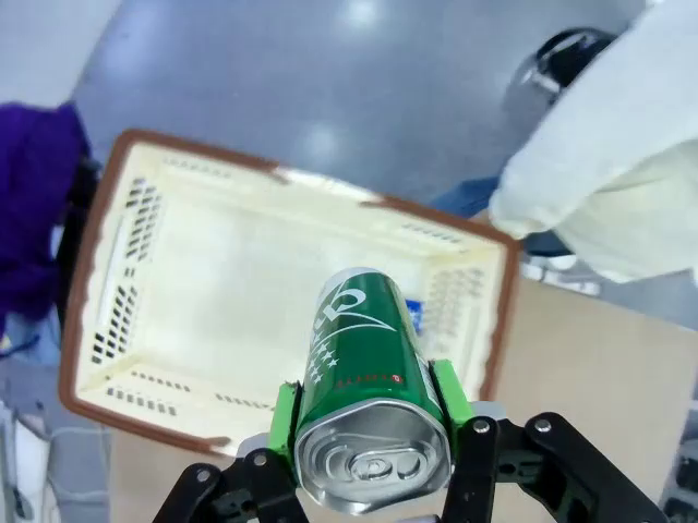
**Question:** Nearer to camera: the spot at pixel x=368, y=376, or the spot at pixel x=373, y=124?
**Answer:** Measured from the camera, the closer of the spot at pixel x=368, y=376 and the spot at pixel x=373, y=124 is the spot at pixel x=368, y=376.

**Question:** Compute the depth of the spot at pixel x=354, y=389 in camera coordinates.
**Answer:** The depth at the spot at pixel x=354, y=389 is 0.11 meters.

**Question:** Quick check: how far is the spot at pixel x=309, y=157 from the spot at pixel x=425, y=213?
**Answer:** The vector from the spot at pixel x=309, y=157 to the spot at pixel x=425, y=213 has a length of 1.13 meters.

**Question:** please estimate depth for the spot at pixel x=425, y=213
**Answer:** The distance between the camera and the spot at pixel x=425, y=213 comes out to 0.35 meters.

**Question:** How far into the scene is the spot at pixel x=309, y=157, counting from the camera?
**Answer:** Along the camera's viewing axis, the spot at pixel x=309, y=157 is 1.38 meters out.

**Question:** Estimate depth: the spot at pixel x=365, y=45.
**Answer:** From where the picture was taken, the spot at pixel x=365, y=45 is about 1.43 meters away.

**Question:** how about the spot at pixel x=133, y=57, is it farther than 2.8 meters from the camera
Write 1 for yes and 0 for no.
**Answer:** 0

